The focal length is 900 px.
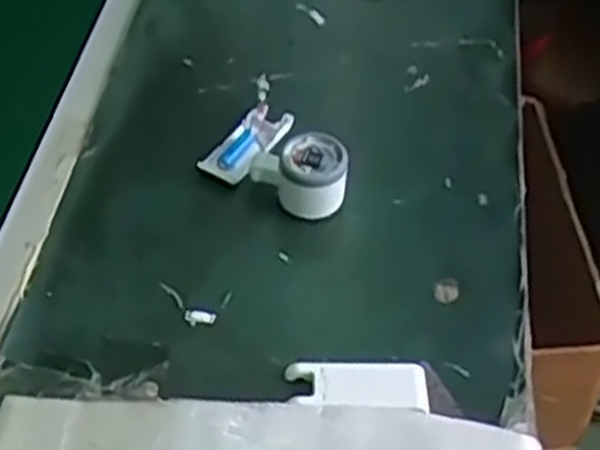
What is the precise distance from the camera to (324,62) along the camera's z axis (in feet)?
3.187

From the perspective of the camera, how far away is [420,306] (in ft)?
2.414

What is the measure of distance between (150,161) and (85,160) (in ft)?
0.197

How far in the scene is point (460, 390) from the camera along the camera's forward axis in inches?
26.66

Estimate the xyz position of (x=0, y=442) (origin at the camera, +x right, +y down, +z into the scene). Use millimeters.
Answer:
(-212, 154, 618)

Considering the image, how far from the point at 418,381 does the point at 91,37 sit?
48.9cm

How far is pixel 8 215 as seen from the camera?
2.513ft

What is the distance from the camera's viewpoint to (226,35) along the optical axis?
3.128ft

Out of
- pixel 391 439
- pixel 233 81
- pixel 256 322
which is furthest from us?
pixel 233 81

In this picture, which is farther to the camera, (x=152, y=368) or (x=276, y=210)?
(x=276, y=210)

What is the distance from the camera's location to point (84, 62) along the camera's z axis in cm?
87.2

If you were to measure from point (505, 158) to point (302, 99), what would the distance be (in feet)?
0.756

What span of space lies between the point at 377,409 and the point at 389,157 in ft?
0.965

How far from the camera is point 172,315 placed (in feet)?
2.344

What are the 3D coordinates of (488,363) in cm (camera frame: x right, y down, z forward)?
(14.4, 10.6, 70.1)

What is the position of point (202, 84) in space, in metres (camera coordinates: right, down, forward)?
(-0.097, -0.139, 0.898)

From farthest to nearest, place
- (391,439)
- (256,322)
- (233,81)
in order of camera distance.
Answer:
(233,81) → (256,322) → (391,439)

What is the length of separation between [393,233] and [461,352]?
12.7cm

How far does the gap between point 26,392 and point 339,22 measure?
53.9cm

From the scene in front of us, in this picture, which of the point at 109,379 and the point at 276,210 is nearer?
the point at 109,379

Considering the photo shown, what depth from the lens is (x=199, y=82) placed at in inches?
35.48

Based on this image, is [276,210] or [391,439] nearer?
[391,439]

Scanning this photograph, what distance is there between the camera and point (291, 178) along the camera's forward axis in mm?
769
